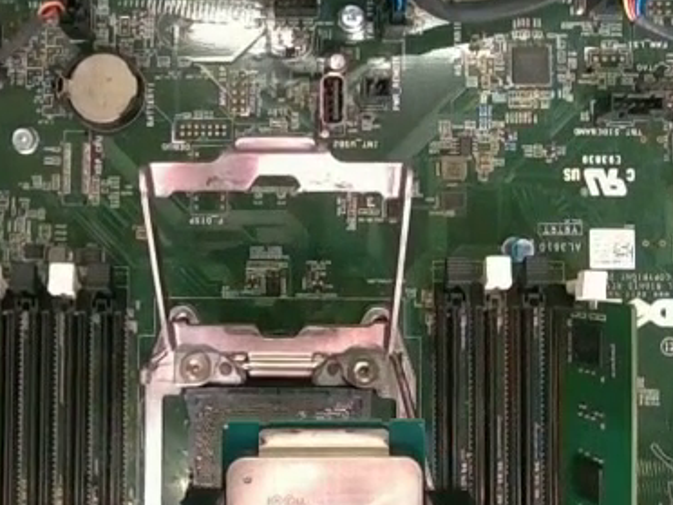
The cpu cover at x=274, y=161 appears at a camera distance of 0.203 metres.
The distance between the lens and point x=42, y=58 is 0.202 metres.
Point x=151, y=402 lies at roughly 0.199 metres from the camera.
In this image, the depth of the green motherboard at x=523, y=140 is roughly 0.209 metres.
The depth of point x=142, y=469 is 0.200 metres.
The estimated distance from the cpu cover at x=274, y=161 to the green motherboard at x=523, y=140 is 0.072 metres.
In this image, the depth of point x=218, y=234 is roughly 0.204 metres.
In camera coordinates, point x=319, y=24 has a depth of 0.207 metres.
